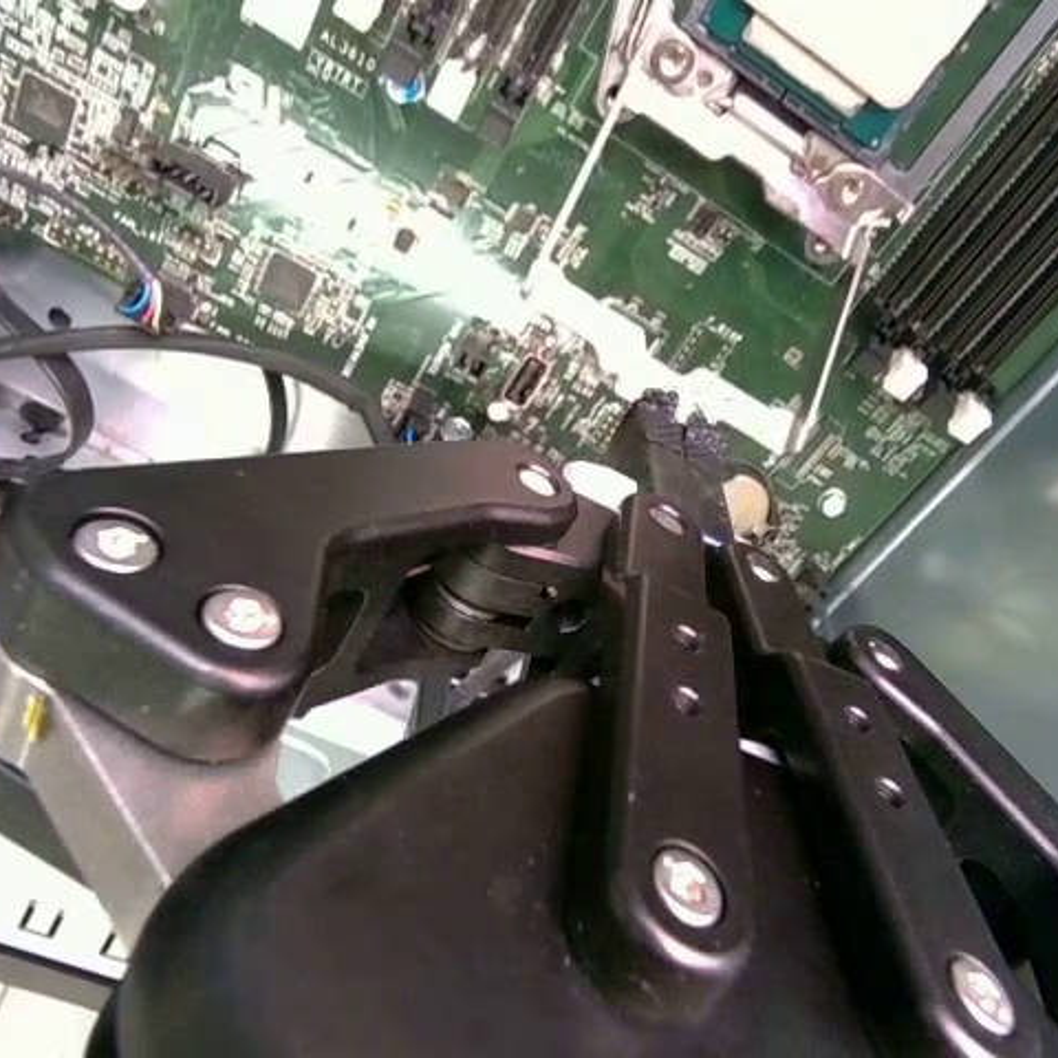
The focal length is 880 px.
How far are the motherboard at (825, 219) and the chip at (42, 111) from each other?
~169 mm
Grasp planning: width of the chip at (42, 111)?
~12 mm
